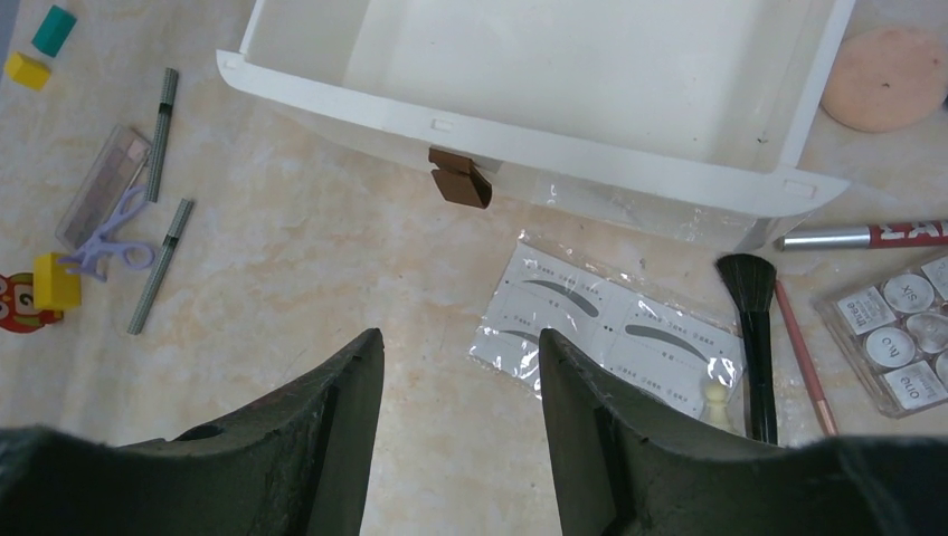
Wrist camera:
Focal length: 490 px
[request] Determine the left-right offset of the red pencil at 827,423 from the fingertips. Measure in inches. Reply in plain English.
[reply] The side-to-side move that centers the gripper on the red pencil at 827,423 is 7 inches right.
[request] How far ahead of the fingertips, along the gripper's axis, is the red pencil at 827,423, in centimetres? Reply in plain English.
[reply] Measured along the approach axis, the fingertips are short of the red pencil at 827,423 by 2 centimetres.
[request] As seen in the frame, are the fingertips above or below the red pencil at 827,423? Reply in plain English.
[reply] In the frame, the fingertips are above the red pencil at 827,423.
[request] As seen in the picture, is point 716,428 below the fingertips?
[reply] Yes.
